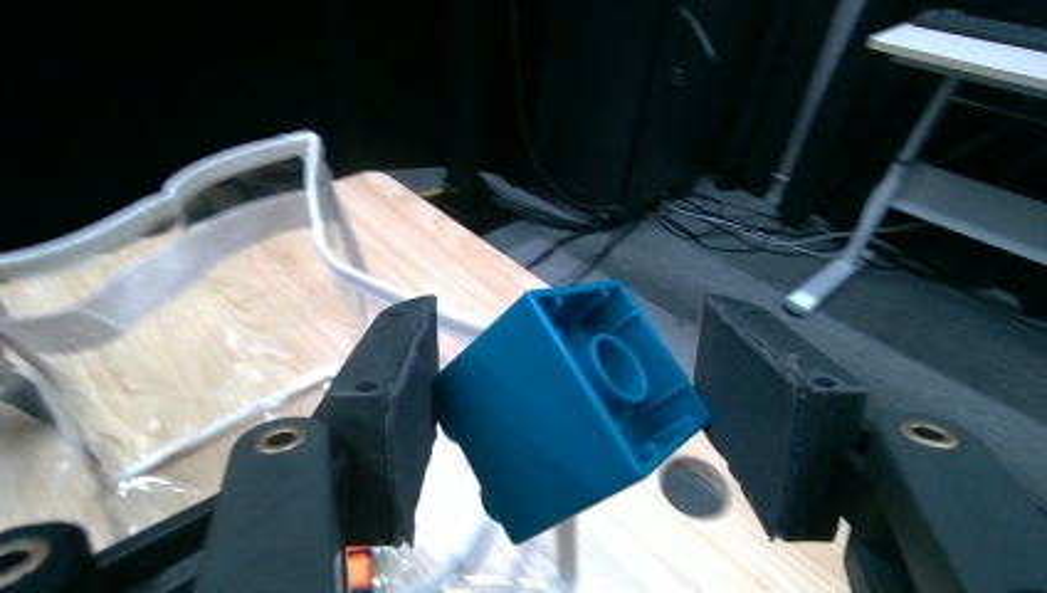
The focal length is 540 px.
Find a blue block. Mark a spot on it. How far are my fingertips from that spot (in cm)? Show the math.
Where the fingertips would meet: pixel (565, 327), depth ≈ 11.2 cm
Blue block: pixel (569, 401), depth ≈ 7.0 cm
Ahead = object depth - fingertip depth = 7.0 - 11.2 = -4.2 cm
Right of the fingertips ≈ -0.3 cm
Down from the fingertips ≈ 0.7 cm
Total distance = √(ahead² + right² + down²) = √((-4.2)² + (-0.3)² + 0.7²) = 4.3 cm
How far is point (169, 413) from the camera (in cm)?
39.6
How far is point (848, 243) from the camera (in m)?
1.812
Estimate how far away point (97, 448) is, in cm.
30.4
